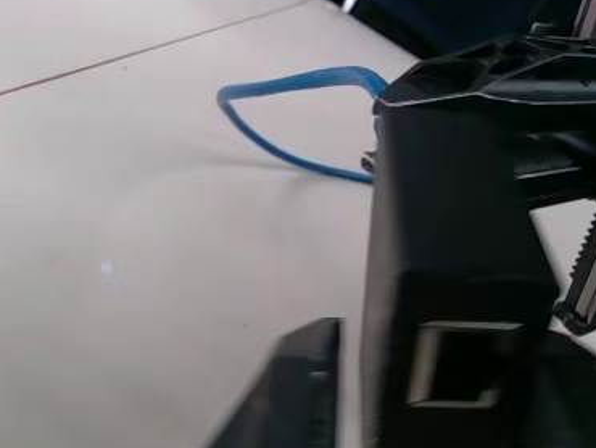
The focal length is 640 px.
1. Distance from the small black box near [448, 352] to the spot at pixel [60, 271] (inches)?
7.6 in
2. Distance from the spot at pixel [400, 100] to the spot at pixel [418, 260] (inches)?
1.6 in
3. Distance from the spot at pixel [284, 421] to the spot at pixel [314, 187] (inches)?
11.8 in
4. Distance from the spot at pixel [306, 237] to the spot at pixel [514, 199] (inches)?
9.3 in
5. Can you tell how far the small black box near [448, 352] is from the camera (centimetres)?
7.4 cm
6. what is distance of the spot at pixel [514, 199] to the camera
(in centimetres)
8.3 cm
